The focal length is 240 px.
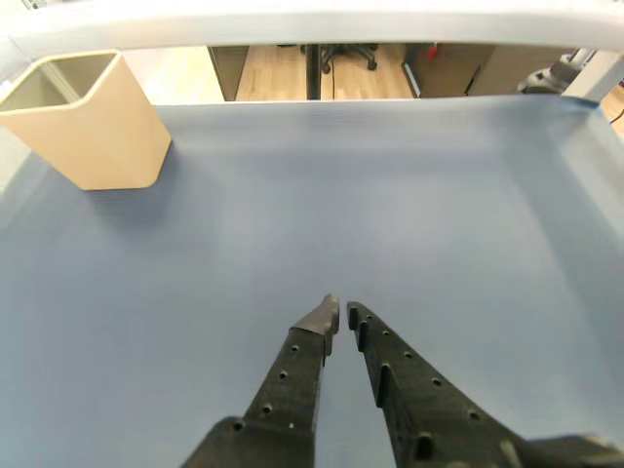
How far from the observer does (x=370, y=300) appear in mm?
255

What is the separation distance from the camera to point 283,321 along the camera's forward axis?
247 millimetres

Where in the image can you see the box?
(92, 122)
